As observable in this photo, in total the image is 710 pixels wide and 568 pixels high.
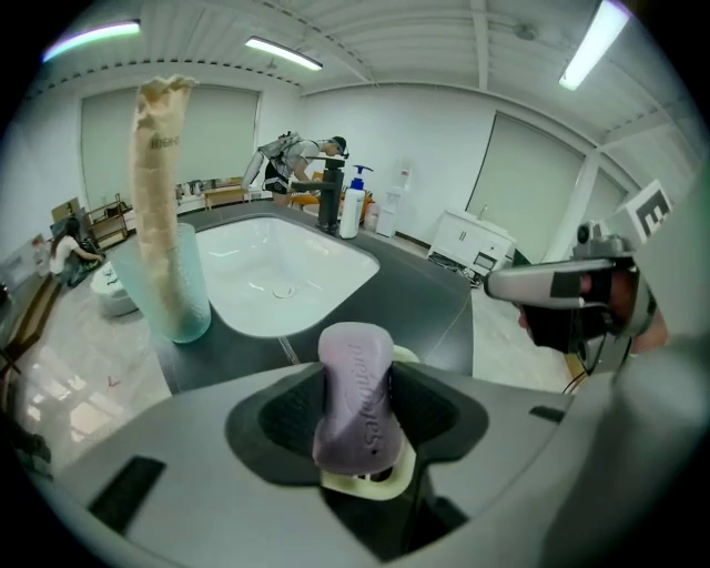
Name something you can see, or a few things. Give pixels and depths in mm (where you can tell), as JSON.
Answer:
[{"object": "white pump bottle", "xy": [353, 209], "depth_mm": 355}, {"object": "white basin", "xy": [282, 273], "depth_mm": 441}, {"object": "black faucet", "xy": [330, 200], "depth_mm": 388}, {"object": "soap dish", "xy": [367, 486]}, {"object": "black counter", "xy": [427, 296], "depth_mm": 258}, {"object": "translucent green cup", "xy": [179, 292]}]

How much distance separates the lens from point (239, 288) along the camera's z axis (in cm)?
34.6

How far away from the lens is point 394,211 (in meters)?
2.568

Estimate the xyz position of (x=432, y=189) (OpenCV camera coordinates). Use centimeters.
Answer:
(119.4, -148.9, 231.3)

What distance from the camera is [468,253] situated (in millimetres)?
2065

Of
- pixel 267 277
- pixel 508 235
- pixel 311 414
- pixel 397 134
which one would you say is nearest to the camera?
pixel 311 414

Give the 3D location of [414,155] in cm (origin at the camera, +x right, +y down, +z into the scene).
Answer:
(92.1, -203.3, 221.3)

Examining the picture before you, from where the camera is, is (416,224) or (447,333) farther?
(416,224)

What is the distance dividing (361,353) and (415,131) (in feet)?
10.621

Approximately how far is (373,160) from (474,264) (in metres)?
2.391

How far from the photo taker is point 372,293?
0.238 meters

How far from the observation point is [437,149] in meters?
2.000

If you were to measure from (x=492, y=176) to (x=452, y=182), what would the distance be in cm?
62.3

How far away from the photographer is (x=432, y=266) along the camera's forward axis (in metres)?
0.362

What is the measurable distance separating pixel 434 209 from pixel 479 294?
1.486 m

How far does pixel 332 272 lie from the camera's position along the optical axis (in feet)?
1.262

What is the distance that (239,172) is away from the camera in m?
2.689

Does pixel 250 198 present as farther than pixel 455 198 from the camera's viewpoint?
Yes
